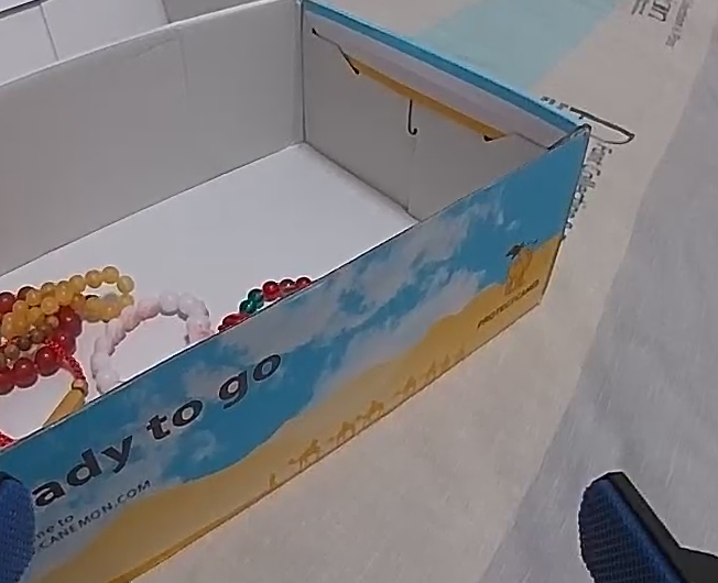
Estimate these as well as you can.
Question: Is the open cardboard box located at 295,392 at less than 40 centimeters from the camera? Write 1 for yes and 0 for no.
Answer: 1

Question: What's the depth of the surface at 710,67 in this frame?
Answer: Looks like 76.6 centimeters.

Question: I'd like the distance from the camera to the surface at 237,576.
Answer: Roughly 26.6 centimeters from the viewpoint.

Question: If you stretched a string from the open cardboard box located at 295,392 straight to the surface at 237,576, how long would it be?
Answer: About 8.6 centimeters, straight-line.

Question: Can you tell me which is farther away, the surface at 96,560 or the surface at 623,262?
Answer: The surface at 623,262 is farther.

